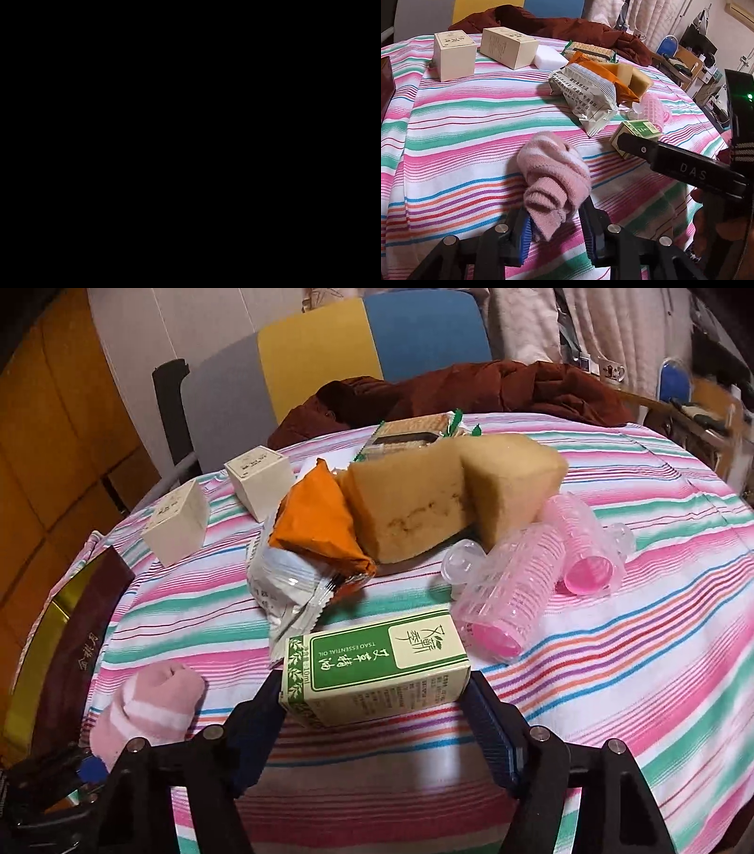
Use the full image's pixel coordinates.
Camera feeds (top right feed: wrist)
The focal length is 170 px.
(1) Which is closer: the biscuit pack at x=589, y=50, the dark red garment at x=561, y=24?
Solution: the biscuit pack
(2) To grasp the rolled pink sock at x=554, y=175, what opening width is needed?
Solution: approx. 0.039 m
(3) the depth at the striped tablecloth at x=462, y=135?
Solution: approx. 0.143 m
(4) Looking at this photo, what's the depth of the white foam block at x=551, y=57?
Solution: approx. 0.279 m
